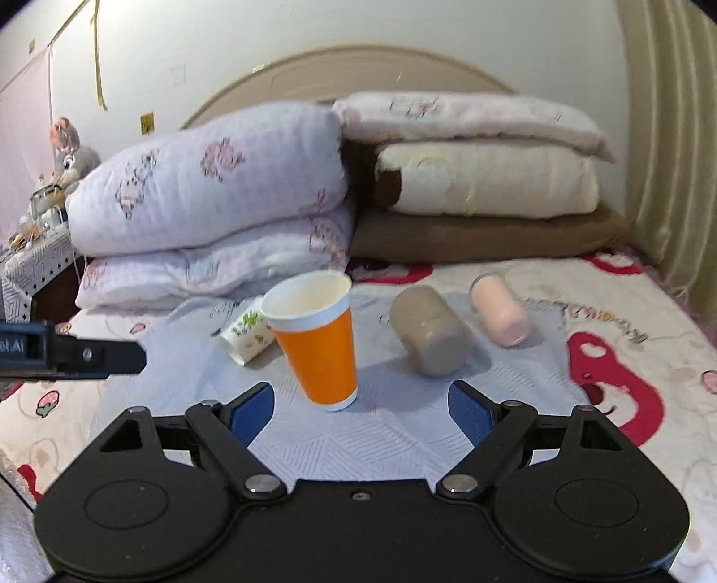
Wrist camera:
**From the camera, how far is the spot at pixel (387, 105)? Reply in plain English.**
The spot at pixel (387, 105) has a depth from the camera of 0.431 m.

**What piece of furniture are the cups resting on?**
They are on a bed covered with a pale cloth.

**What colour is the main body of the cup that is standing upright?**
Bright orange

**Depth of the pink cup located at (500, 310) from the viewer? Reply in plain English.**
From where the picture was taken, the pink cup located at (500, 310) is about 0.307 m away.

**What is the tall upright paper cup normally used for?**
It is normally used for holding drinks.

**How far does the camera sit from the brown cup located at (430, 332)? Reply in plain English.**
The camera is separated from the brown cup located at (430, 332) by 0.279 m.

